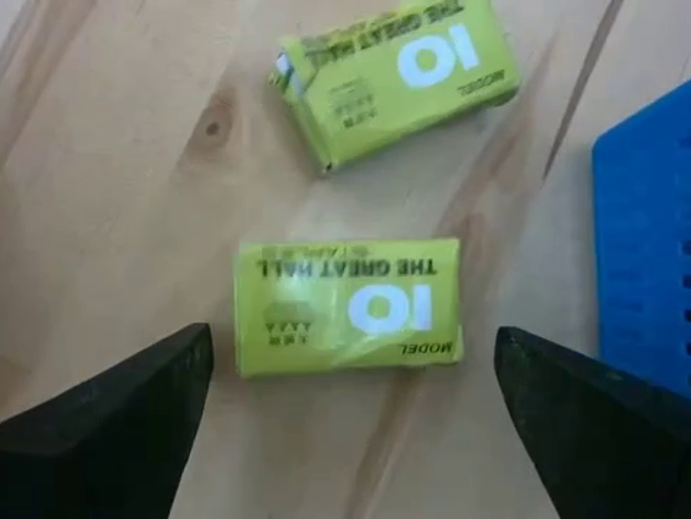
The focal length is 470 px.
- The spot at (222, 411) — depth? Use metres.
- Somewhere near 0.124 m.
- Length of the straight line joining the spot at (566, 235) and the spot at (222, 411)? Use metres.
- Roughly 0.115 m.
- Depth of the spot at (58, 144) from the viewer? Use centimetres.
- 11.8 cm or so.
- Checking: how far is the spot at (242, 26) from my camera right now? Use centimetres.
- Maybe 13.1 cm.
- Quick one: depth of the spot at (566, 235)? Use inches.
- Close to 5.8 in.
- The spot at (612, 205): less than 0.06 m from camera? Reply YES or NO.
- NO
